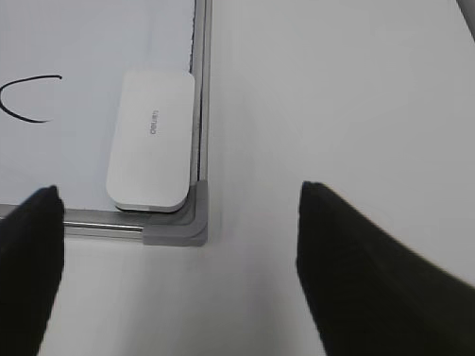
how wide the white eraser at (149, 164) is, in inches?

2.4 in

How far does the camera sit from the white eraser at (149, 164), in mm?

359 mm

